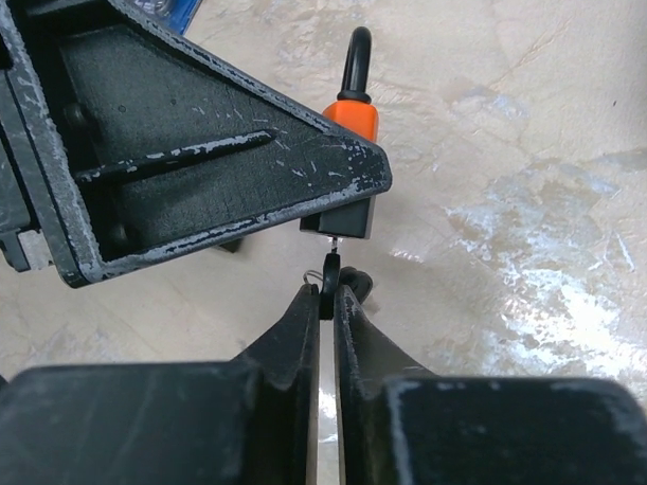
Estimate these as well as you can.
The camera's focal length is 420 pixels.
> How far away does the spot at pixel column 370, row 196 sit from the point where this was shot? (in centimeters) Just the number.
12.0
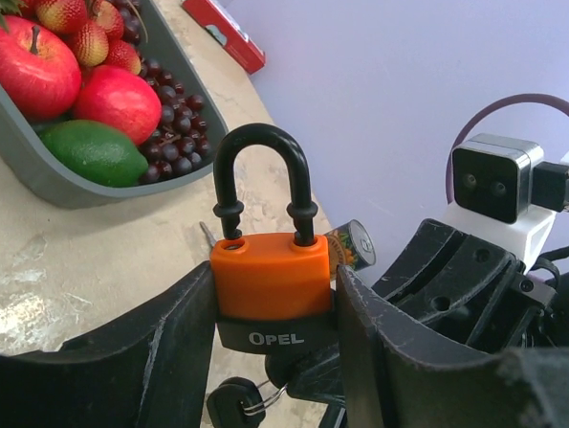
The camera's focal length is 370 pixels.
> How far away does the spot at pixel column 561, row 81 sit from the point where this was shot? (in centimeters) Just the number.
59.2
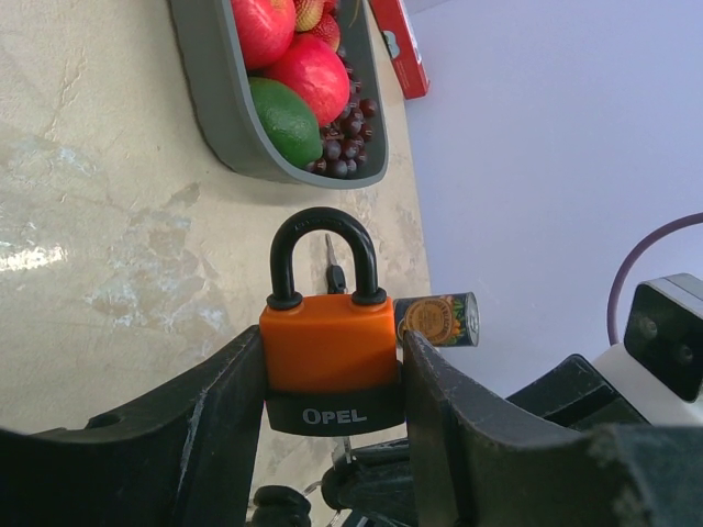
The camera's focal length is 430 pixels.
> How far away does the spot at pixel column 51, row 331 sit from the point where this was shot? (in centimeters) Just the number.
21.2
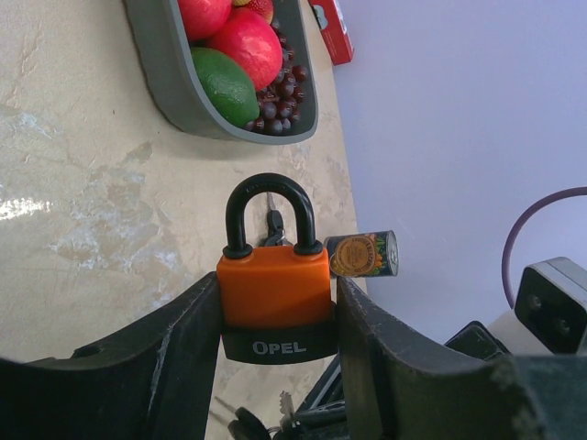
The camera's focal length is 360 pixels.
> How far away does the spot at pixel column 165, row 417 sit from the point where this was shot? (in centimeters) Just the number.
7.6
